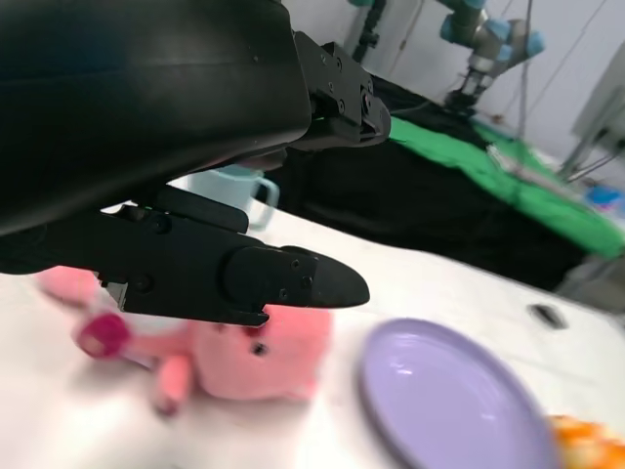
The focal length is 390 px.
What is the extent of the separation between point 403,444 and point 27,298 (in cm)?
35.1

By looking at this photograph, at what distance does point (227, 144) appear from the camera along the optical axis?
0.073 m

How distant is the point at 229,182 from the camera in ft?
1.391

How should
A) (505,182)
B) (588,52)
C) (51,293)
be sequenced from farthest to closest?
(588,52) → (505,182) → (51,293)

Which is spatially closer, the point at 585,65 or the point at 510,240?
the point at 510,240

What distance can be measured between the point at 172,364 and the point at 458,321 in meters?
0.411

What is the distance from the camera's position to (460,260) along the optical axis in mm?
1049

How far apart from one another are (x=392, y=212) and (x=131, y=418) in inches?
32.64

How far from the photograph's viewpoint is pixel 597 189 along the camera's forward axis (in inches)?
55.19

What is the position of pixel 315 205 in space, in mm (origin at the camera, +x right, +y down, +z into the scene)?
(-5, -77, 1033)

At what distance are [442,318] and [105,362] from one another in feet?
1.395

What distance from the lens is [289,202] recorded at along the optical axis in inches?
40.75

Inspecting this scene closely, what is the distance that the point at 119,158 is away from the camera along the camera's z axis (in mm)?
60

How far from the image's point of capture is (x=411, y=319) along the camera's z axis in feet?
1.581

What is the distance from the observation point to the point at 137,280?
0.085 meters

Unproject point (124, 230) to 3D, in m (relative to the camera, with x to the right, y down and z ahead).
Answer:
(-0.042, -0.001, 0.083)

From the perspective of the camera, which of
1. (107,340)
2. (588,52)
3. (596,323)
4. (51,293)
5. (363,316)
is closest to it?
(107,340)

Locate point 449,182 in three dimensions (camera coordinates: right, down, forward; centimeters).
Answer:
(32.6, -13.0, 95.7)

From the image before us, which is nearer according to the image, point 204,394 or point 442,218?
point 204,394

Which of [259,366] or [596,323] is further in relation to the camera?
[596,323]

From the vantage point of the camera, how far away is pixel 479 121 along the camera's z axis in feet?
5.035

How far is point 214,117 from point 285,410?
12.55 inches

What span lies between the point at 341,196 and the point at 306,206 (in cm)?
9.8
